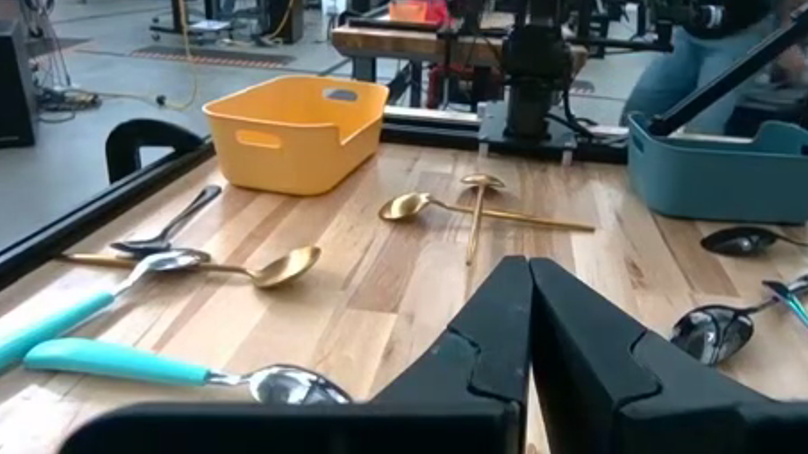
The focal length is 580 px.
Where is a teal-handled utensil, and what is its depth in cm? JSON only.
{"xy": [283, 383], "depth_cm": 33.0}
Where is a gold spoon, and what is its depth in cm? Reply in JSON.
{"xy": [401, 208], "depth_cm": 56.7}
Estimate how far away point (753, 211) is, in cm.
60.1
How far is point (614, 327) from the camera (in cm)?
7.5
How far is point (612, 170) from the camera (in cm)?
73.7
